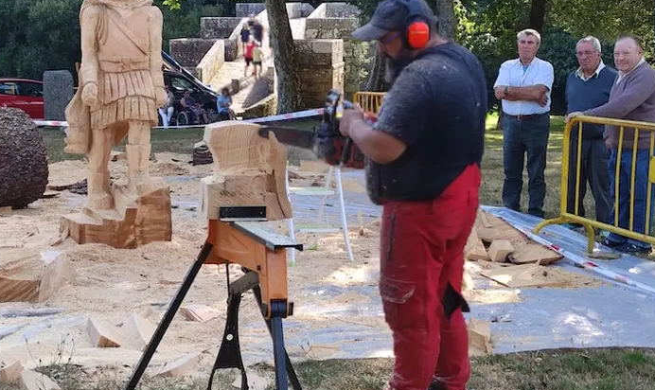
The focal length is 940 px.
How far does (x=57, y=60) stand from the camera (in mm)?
35301

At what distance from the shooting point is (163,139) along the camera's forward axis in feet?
56.7

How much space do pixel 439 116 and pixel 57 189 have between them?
26.0ft

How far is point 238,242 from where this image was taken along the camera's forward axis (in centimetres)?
375

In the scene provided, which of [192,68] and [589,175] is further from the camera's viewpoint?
[192,68]

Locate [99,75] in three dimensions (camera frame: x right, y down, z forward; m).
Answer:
(-1.82, -0.96, 7.40)

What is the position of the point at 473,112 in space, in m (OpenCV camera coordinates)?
(0.56, -0.32, 3.59)

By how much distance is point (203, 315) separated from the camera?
5558 millimetres

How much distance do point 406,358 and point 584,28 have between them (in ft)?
76.0

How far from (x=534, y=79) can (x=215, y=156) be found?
524 centimetres

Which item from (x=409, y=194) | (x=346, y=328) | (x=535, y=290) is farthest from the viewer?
(x=535, y=290)

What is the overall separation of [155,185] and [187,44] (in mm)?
19195

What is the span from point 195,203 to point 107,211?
2252 millimetres

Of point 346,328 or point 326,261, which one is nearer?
point 346,328

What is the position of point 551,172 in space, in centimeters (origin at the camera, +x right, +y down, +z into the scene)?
(316, -31, 1339)

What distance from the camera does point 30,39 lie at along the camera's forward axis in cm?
3547

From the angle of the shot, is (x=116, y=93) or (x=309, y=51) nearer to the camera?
(x=116, y=93)

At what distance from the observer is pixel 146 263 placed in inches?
278

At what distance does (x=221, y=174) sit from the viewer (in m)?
4.10

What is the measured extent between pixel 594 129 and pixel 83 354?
5.01 metres

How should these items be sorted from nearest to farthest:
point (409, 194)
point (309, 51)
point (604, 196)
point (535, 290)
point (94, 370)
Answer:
point (409, 194) → point (94, 370) → point (535, 290) → point (604, 196) → point (309, 51)

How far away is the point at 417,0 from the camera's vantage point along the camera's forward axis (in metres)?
3.62

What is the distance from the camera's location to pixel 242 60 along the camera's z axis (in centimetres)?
2607
